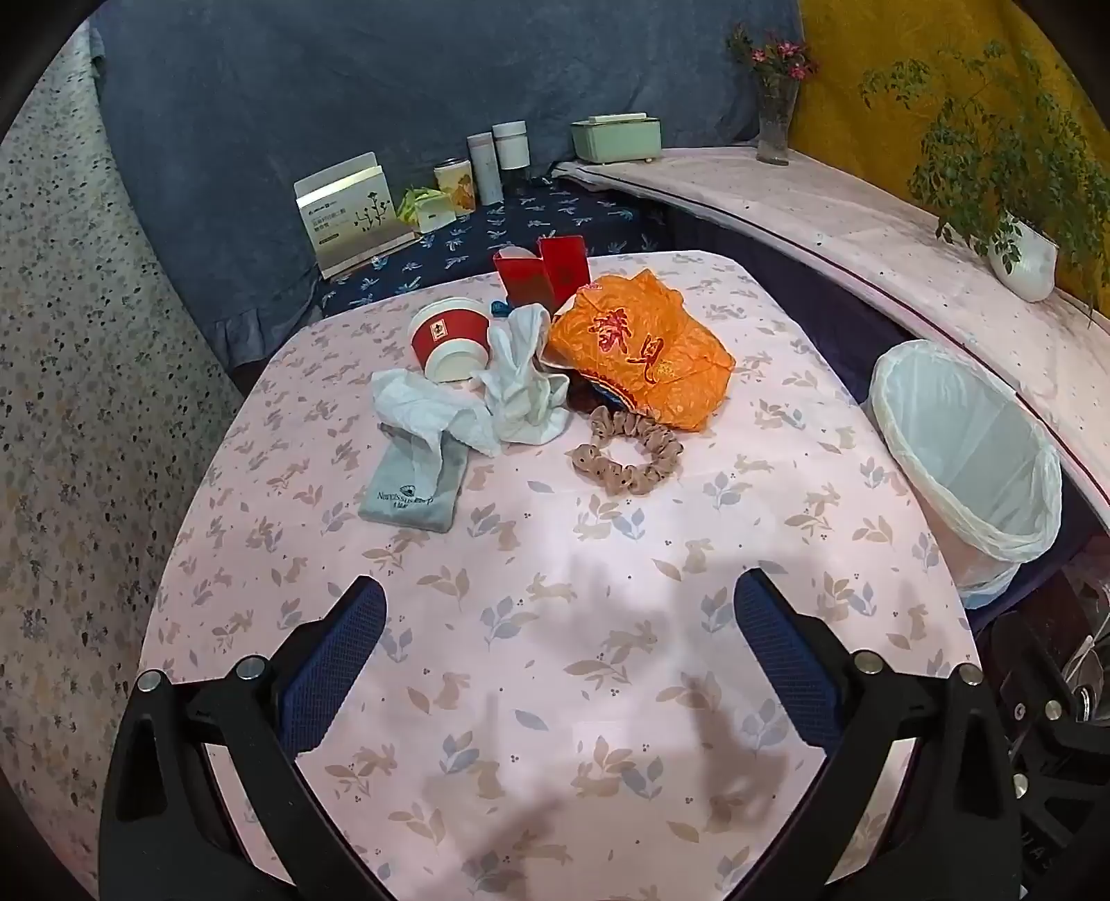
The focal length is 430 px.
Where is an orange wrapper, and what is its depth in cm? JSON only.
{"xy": [626, 333], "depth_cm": 28.8}
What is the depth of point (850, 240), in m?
0.470
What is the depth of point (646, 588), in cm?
23.7
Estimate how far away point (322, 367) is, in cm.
46.8
